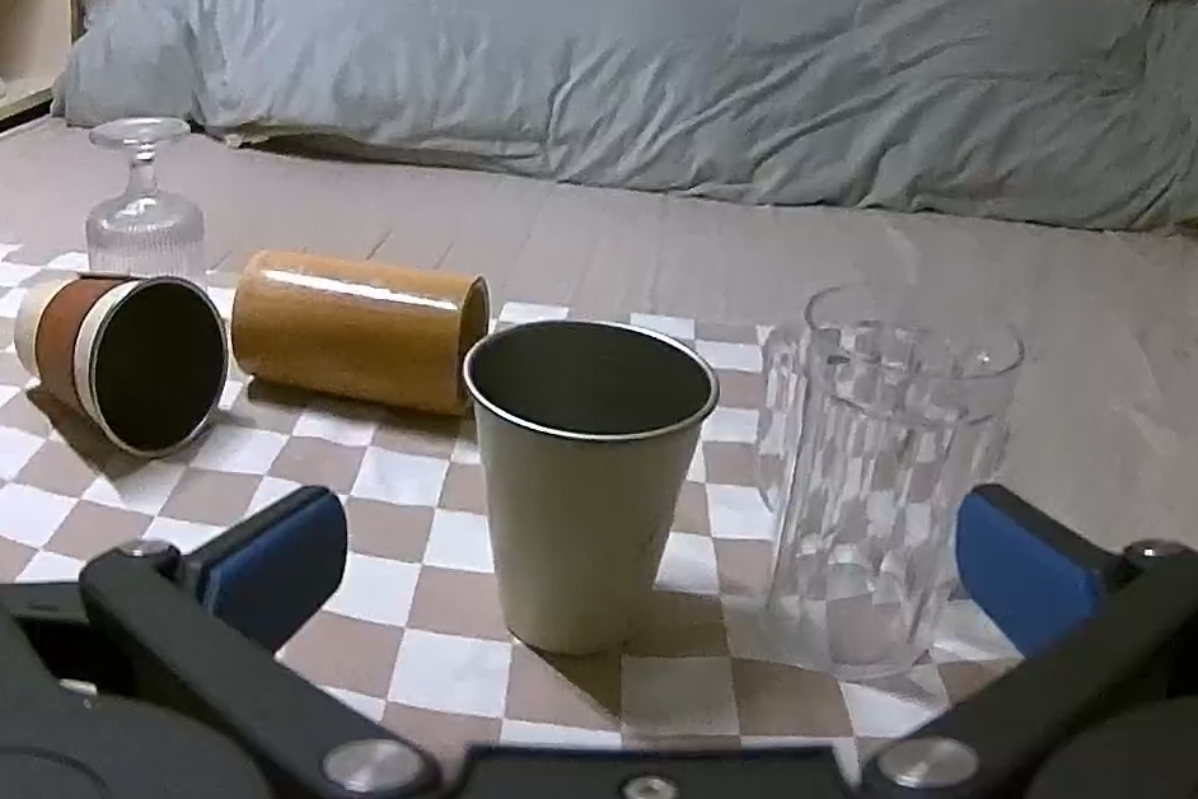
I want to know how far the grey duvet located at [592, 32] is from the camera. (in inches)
45.3

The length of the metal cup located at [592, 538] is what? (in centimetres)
11.5

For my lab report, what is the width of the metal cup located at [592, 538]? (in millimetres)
66

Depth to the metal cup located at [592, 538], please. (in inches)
11.6

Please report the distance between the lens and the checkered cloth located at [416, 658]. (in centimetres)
30.7

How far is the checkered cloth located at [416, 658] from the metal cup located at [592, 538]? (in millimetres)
84

